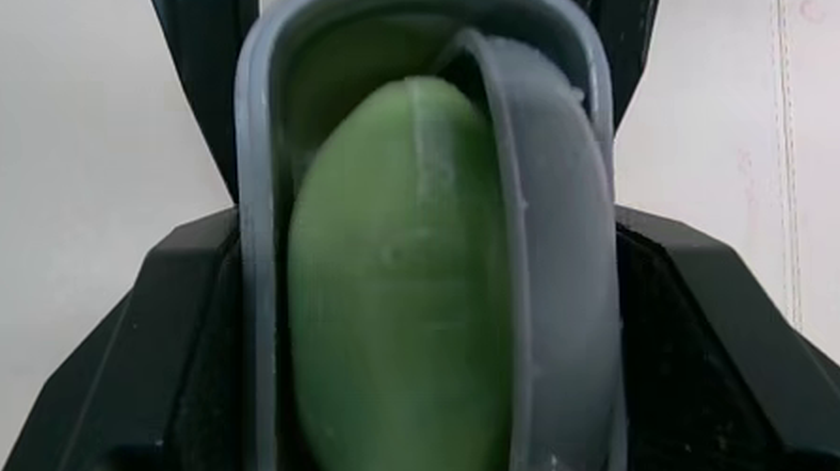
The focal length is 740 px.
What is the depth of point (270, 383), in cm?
7.3
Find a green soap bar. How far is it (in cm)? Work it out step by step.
Location: (402, 279)
Edge pixels: (288, 316), (509, 311)
Span in pixels = √((509 - 288)² + (316 - 311)²) = 221 px
Actual span ≈ 2.1 cm
Distance from the camera = focal length × actual span / span in pixels = 740 × 2.1 / 221 = 7.0 cm
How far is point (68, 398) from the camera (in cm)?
6.2
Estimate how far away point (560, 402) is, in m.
0.064
